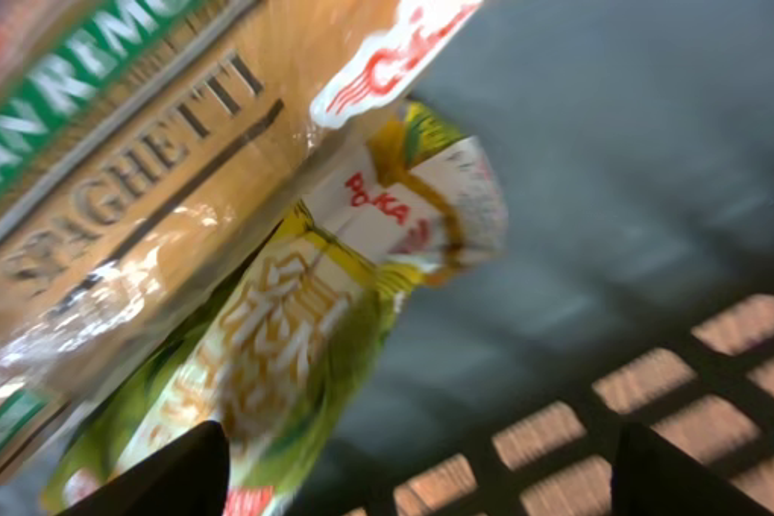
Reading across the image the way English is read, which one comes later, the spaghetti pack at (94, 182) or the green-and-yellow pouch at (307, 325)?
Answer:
The green-and-yellow pouch
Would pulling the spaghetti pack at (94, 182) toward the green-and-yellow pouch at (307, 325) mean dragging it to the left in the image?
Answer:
No
